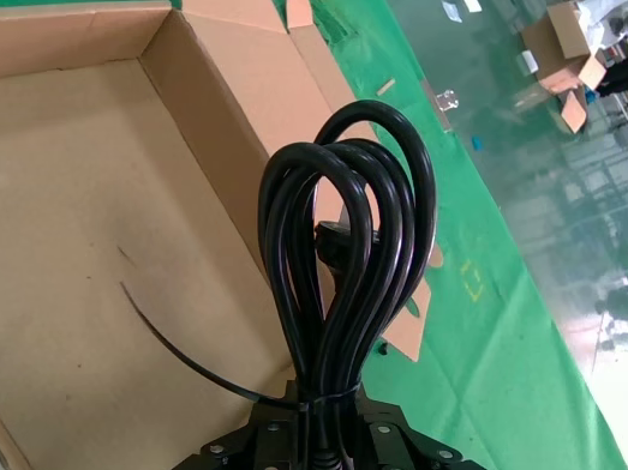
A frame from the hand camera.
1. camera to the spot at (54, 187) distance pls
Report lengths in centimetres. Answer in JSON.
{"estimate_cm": 24.4}
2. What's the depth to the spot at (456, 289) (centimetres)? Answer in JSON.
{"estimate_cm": 50.7}
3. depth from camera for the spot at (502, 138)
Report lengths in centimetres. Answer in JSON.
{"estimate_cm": 307.1}
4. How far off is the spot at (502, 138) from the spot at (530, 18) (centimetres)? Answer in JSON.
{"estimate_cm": 215.2}
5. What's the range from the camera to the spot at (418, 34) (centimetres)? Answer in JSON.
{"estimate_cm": 263.4}
